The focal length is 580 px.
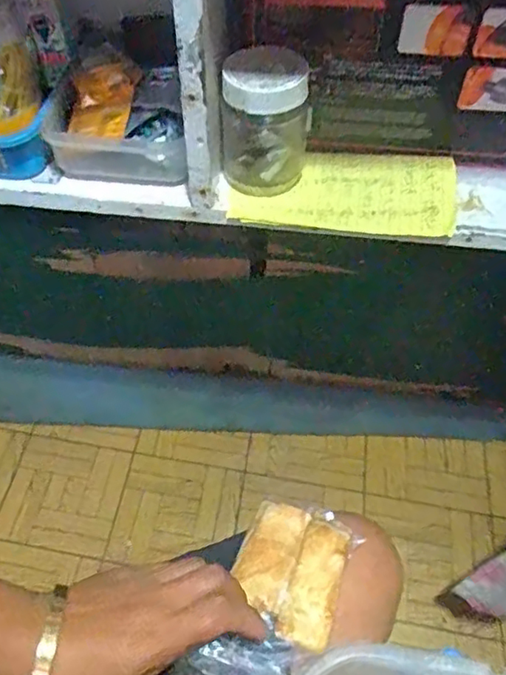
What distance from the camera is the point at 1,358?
118.5 cm

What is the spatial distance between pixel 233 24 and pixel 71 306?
748mm

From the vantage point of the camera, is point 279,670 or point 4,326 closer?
point 279,670

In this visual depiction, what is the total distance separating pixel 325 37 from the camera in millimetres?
490

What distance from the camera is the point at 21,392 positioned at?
1205 millimetres

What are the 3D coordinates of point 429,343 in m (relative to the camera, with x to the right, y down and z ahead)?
(0.340, 0.012, 1.138)

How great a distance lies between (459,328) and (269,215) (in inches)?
27.68

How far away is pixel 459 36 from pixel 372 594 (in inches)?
17.74

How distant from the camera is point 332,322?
1.14 metres

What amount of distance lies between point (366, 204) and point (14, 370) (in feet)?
2.98

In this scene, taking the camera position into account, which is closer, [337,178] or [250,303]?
[337,178]

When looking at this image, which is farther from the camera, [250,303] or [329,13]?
[250,303]

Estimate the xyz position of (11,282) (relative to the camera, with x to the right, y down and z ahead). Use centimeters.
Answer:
(-45.2, -10.3, 108.2)

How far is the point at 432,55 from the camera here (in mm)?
492

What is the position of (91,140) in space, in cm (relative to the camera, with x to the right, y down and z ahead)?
(-14.5, -17.6, 52.5)

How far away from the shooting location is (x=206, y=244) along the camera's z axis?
0.94m

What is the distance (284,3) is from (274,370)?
786 millimetres

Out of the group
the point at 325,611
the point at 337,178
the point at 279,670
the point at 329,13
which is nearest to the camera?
the point at 279,670

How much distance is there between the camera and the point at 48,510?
1001 mm

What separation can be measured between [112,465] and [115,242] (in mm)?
413

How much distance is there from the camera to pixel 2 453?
110.0cm

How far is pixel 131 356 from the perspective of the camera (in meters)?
1.19

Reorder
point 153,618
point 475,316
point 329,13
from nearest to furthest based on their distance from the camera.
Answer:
point 153,618, point 329,13, point 475,316
